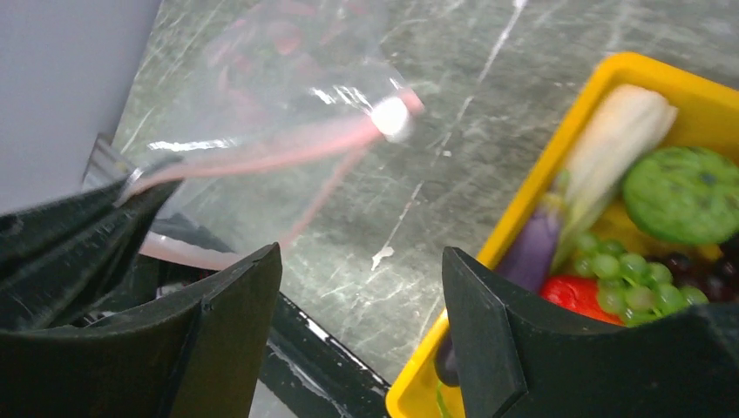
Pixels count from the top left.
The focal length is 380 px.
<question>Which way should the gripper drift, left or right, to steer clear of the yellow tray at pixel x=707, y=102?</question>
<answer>Left</answer>
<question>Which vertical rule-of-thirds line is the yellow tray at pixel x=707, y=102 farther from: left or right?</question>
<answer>Left</answer>
